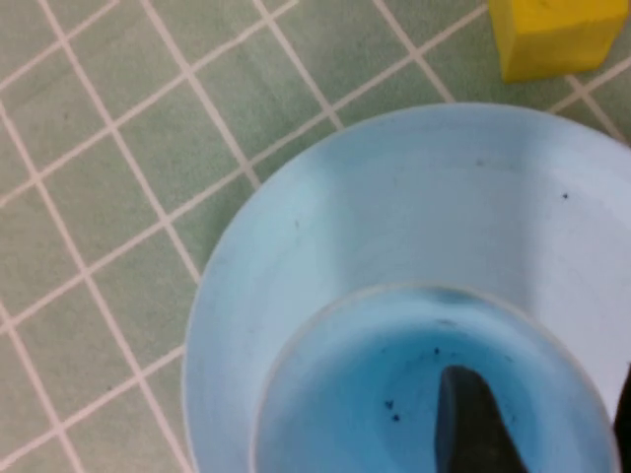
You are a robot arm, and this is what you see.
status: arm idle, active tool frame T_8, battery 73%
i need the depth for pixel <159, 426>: 0.244 m
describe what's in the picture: A light blue round plate with a blue cup-like container over it sits on a green tiled surface with pale grout lines, with part of a yellow object at the top and dark gripper fingers at the lower right.
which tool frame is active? The active tool frame is T_8.
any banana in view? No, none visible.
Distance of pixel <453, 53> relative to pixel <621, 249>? 0.102 m
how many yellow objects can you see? Just one.
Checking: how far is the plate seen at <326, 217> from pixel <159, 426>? 0.109 m
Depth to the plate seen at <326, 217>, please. 0.236 m
